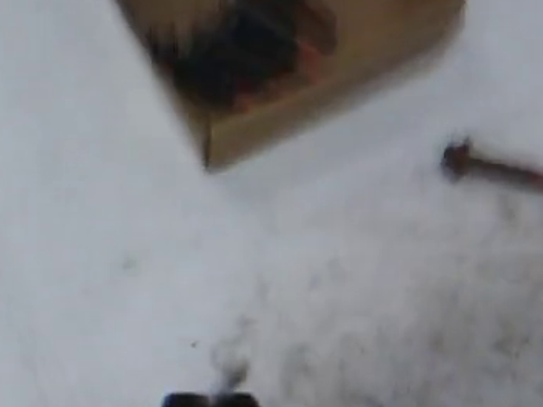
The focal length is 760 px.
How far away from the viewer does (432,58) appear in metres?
0.436

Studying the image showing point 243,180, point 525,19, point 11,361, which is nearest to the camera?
point 11,361

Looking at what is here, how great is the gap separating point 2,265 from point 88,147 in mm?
77

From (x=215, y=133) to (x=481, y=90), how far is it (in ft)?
0.497

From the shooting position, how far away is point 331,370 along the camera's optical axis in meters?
0.355

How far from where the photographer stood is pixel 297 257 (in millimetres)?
379

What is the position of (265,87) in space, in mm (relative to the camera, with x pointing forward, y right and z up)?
(411, -4, 62)

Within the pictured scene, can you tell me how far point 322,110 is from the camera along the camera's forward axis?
16.42 inches

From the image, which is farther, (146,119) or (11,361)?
(146,119)

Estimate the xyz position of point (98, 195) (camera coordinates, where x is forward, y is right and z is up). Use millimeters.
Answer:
(384, -89, 4)

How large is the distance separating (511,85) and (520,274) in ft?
0.359

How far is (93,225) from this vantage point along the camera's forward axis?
0.377 m

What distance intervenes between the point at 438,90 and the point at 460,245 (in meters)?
0.091

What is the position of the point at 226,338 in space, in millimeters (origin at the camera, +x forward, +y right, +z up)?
(357, -21, -64)

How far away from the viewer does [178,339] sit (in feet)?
1.165

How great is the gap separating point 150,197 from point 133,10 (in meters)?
0.119

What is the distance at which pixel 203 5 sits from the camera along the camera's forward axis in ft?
1.443

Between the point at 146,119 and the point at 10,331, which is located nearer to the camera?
the point at 10,331

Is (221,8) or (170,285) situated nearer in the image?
(170,285)

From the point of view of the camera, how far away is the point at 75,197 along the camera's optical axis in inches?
15.08

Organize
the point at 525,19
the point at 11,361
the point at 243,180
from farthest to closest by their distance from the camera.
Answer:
the point at 525,19, the point at 243,180, the point at 11,361

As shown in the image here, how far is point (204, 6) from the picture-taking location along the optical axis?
0.439 metres

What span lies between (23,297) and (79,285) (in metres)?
0.027
